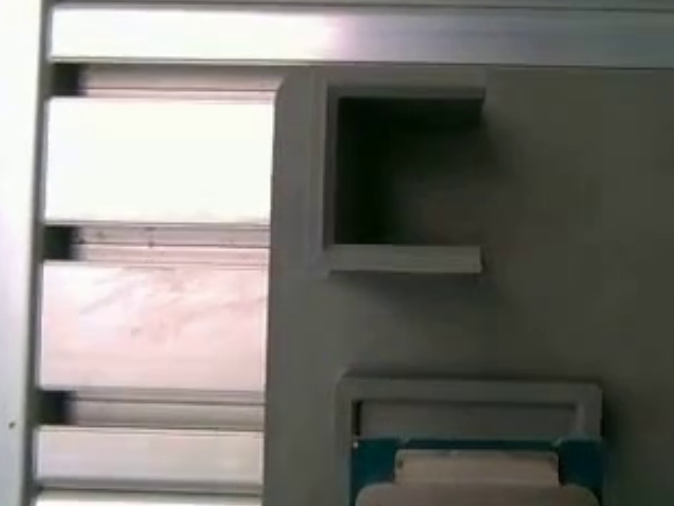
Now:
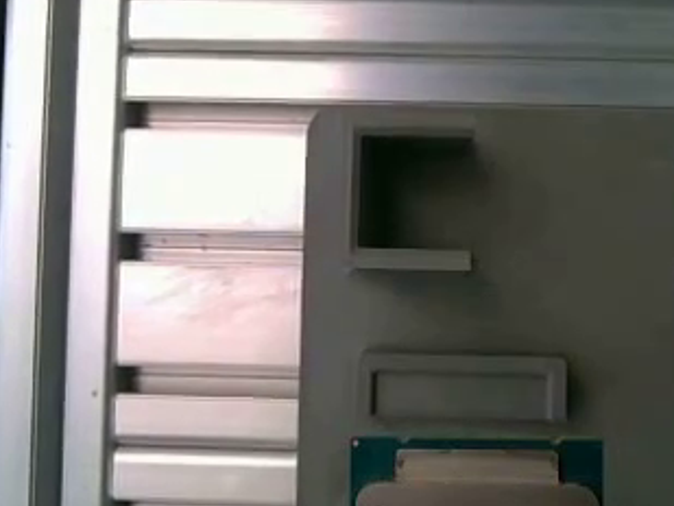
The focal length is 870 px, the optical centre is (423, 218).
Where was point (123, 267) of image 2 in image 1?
[47, 267]
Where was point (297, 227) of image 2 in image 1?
[263, 219]
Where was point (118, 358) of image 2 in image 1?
[42, 381]
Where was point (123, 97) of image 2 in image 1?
[48, 57]
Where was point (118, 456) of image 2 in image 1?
[41, 503]
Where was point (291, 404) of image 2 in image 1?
[255, 438]
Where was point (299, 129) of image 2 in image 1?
[266, 97]
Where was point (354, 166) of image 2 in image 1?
[330, 139]
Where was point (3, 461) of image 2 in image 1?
out of view
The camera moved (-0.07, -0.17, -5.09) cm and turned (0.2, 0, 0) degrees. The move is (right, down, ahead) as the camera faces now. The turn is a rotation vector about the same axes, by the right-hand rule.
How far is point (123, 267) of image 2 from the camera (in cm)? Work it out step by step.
In image 1: (47, 267)
Lens distortion: small
Corrected for the turn = (47, 267) rotated by (-0.2, 0, 0) degrees = (47, 270)
Disparity in x = 47 − 123 = -76 px
Pixels from centre = 47 − 423 = -376 px
Depth = (focal length × move right − pixels from centre × move ahead) / disparity = (870 × (-0.07) − (-376) × (-5.09)) / (-76) = (-60.9 − 1913.84) / (-76) = -1974.74 / (-76) = 26.0 cm
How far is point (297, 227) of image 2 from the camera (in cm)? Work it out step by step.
In image 1: (263, 219)
Lens distortion: small
Corrected for the turn = (263, 219) rotated by (-0.2, 0, 0) degrees = (263, 222)
Disparity in x = 263 − 297 = -34 px
Pixels from centre = 263 − 423 = -160 px
Depth = (focal length × move right − pixels from centre × move ahead) / disparity = (870 × (-0.07) − (-160) × (-5.09)) / (-34) = (-60.9 − 814.4) / (-34) = -875.3 / (-34) = 25.7 cm
